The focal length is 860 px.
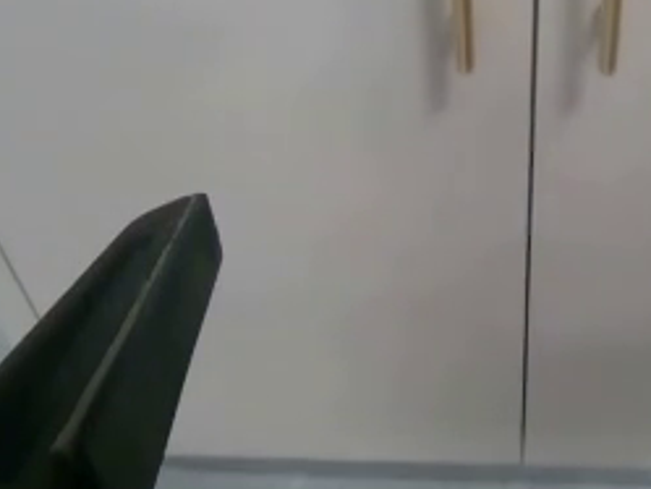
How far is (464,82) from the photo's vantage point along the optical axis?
0.513 m

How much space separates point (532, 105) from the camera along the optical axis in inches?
20.37

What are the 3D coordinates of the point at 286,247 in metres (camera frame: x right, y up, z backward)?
(-0.026, -0.002, -0.639)

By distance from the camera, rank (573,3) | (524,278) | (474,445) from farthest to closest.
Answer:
(474,445) → (524,278) → (573,3)

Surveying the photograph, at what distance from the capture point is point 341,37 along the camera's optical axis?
507 millimetres

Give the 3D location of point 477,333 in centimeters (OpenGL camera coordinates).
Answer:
(12.3, -7.1, -67.6)

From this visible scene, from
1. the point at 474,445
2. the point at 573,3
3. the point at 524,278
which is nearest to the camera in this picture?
the point at 573,3

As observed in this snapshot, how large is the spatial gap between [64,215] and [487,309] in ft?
1.049

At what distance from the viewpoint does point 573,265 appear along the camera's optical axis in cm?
60.4

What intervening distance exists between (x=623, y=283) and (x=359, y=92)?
246 millimetres

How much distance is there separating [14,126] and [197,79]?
137 mm

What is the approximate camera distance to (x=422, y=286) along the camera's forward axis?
64.6 cm

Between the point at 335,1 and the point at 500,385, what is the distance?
0.375 m

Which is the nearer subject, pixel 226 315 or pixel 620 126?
pixel 620 126

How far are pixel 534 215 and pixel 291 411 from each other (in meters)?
0.323

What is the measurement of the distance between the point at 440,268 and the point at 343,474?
414mm

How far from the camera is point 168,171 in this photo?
0.606 m

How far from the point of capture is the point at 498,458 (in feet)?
2.633

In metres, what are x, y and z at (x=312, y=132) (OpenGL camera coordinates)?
(-0.006, 0.073, -0.560)

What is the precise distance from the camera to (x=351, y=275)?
25.62 inches

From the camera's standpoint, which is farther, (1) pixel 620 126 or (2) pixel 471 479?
(2) pixel 471 479

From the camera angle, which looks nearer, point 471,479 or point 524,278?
point 524,278

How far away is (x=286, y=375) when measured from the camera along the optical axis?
2.463 feet
